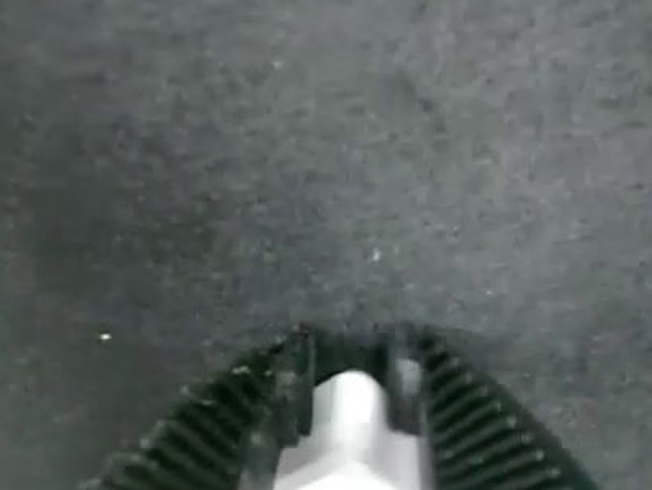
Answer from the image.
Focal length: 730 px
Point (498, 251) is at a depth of 108 millimeters.
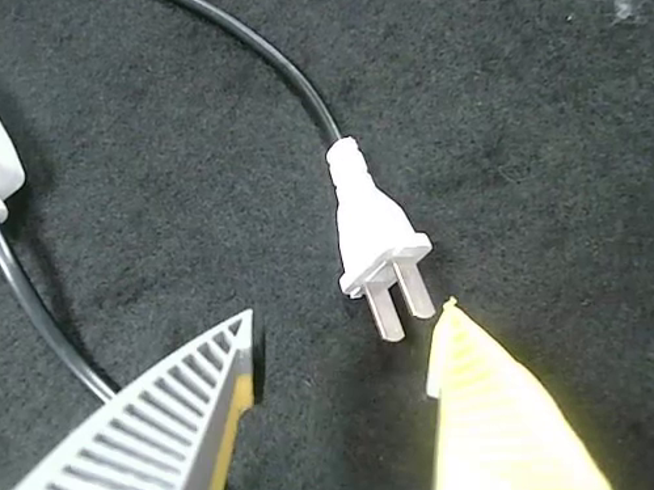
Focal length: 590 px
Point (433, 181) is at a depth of 161 millimeters.
